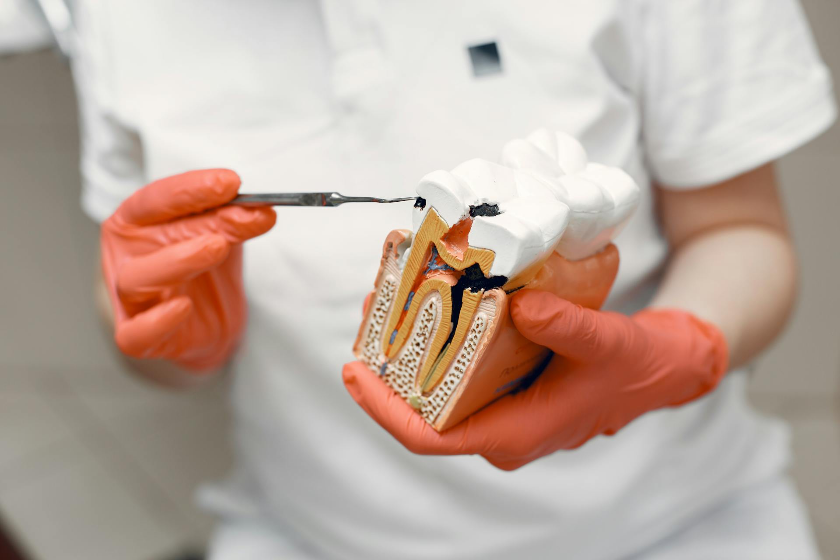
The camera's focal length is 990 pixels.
distance from camera to the tooth anatomy model at pixel 487,263: 456 millimetres
point-to-point distance the orange latex glove at pixel 568,383–the tooth anatomy model at pixel 487,263: 114 millimetres
closest to lens, pixel 36,1 or pixel 526,234: pixel 526,234
range to the orange latex glove at pixel 568,383: 537 millimetres
the dental probe distance to camera: 505 millimetres
depth of pixel 317,110: 622 millimetres
